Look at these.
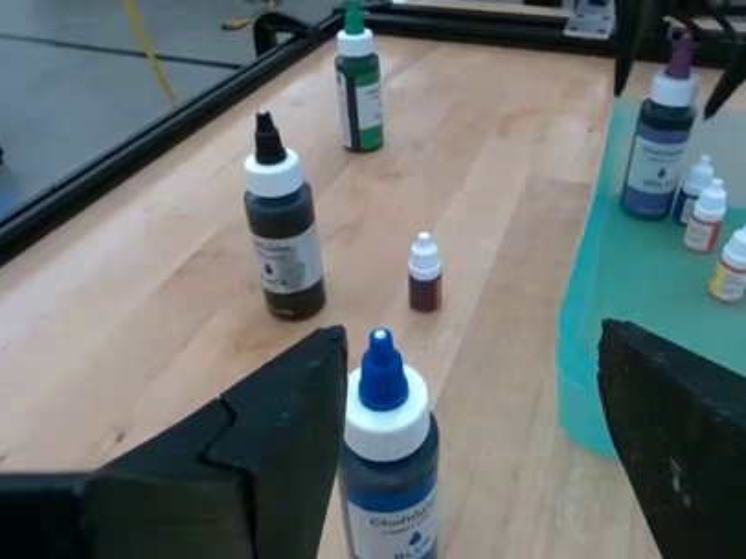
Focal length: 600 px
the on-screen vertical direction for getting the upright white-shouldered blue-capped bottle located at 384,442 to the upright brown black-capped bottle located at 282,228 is up
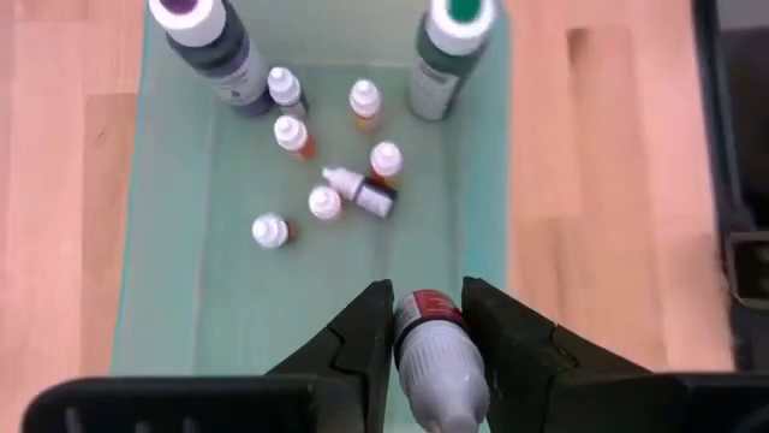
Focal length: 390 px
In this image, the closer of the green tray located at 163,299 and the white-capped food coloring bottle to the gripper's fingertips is the white-capped food coloring bottle.
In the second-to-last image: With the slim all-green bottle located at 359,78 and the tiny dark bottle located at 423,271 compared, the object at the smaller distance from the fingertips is the tiny dark bottle.
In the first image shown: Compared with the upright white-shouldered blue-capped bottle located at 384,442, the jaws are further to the right in the image.
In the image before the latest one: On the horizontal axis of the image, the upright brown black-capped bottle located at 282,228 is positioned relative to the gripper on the left.
